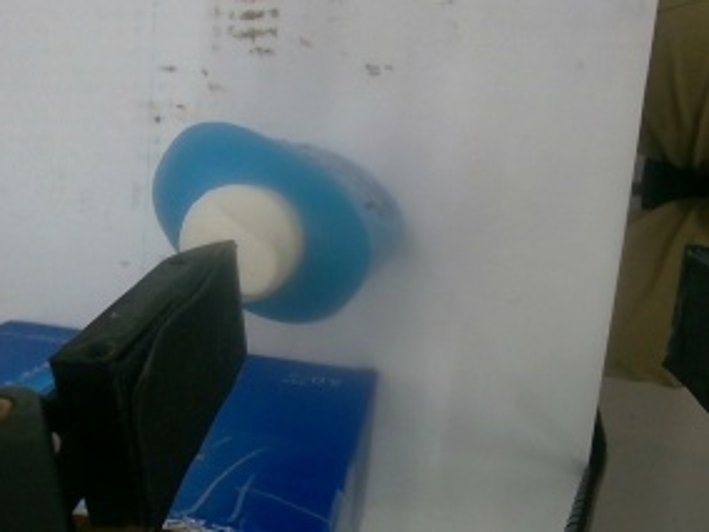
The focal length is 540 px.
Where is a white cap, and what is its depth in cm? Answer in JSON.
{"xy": [240, 213], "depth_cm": 14.5}
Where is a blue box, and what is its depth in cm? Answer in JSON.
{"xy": [275, 478], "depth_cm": 21.5}
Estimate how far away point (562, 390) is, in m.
0.34
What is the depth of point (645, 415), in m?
0.92
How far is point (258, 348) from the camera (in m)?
0.35
